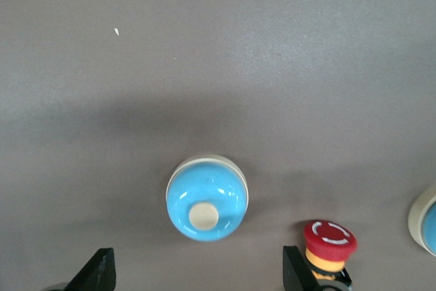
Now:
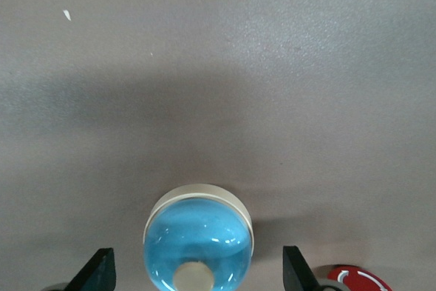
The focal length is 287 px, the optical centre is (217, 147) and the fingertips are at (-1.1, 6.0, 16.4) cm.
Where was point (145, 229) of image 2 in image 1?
[167, 188]
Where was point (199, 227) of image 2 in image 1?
[209, 181]
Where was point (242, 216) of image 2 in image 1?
[240, 179]
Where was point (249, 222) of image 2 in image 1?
[246, 185]
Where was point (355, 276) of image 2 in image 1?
[326, 226]
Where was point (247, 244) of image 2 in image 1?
[244, 199]
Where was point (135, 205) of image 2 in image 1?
[159, 170]
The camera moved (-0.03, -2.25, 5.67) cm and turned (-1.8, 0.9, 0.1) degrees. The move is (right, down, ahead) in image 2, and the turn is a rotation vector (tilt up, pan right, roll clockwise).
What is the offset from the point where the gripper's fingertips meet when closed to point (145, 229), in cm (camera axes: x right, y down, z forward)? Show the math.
Same point in image 1: (167, 188)
Lens distortion: small
With the camera's turn undone = (167, 188) rotated by (1.8, -0.9, -0.1) degrees = (163, 179)
Shift in y = 179 − 229 = -50 px
Pixels from centre = 179 − 147 = 32 px
Depth = (focal length × move down − pixels from centre × move ahead) / shift = (287 × (-2.25) − 32 × 5.67) / (-50) = (-645.75 − 181.44) / (-50) = -827.19 / (-50) = 16.5 cm
Right of the camera = (x − centre x) × depth / focal length = (145 − 217) × 16.5 / 287 = -4.1 cm
Down from the camera = (y − centre y) × depth / focal length = (229 − 147) × 16.5 / 287 = 4.7 cm
Offset = (right, down, depth) − fingertips = (-4.1, 4.7, 16.5) − (-1.1, 6.0, 16.4) = (-3.0, -1.3, 0.1) cm
Between the fingers? maybe
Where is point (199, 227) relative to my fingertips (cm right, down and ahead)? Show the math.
Same point in image 1: (209, 181)
Lens distortion: small
With the camera's turn undone = (209, 181) rotated by (1.8, -0.9, -0.1) degrees = (205, 172)
Shift in y = 172 − 227 = -55 px
Pixels from centre = 172 − 147 = 25 px
Depth = (focal length × move down − pixels from centre × move ahead) / shift = (287 × (-2.25) − 25 × 5.67) / (-55) = (-645.75 − 141.75) / (-55) = -787.5 / (-55) = 14.3 cm
Right of the camera = (x − centre x) × depth / focal length = (199 − 217) × 14.3 / 287 = -0.9 cm
Down from the camera = (y − centre y) × depth / focal length = (227 − 147) × 14.3 / 287 = 4.0 cm
Offset = (right, down, depth) − fingertips = (-0.9, 4.0, 14.3) − (-1.1, 6.0, 16.4) = (0.2, -2.0, -2.1) cm
Between the fingers? no
